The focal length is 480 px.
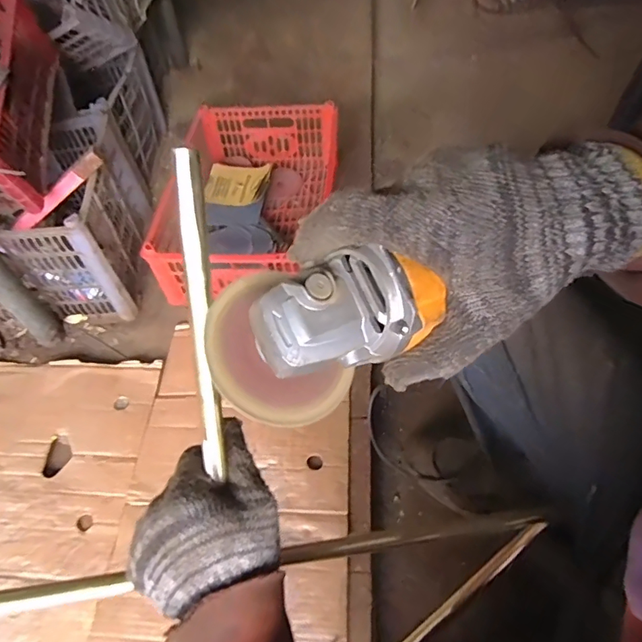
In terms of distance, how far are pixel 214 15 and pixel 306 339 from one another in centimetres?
161.3

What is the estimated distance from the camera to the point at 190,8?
58.40 inches

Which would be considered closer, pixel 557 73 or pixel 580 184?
pixel 580 184

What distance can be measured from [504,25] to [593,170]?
1.515m

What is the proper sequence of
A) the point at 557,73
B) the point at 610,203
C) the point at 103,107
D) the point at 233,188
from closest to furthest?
the point at 610,203 < the point at 103,107 < the point at 233,188 < the point at 557,73

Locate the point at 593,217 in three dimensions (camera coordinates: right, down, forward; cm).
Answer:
(13.3, -5.1, 23.9)

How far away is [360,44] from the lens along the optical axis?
136.6cm

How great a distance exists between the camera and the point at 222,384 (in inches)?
10.85

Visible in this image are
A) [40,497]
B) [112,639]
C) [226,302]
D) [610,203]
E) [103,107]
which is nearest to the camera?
[610,203]

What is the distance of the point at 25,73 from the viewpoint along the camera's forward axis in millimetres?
713

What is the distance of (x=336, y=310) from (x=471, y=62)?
4.345 ft

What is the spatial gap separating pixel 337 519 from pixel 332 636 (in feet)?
0.442

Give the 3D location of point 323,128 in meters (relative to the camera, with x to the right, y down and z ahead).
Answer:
(0.005, -0.416, 1.025)

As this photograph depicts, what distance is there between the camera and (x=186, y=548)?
0.309 meters

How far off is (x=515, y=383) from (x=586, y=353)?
70mm

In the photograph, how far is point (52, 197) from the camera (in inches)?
29.99

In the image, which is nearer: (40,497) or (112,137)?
(40,497)

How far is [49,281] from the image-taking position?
80.8 cm

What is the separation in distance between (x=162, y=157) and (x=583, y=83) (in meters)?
1.103

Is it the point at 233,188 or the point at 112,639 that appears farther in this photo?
the point at 233,188

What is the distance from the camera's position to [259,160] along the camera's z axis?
1097mm

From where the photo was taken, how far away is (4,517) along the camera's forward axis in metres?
0.690

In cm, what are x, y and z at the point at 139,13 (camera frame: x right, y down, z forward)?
(-39.4, -66.6, 100.5)
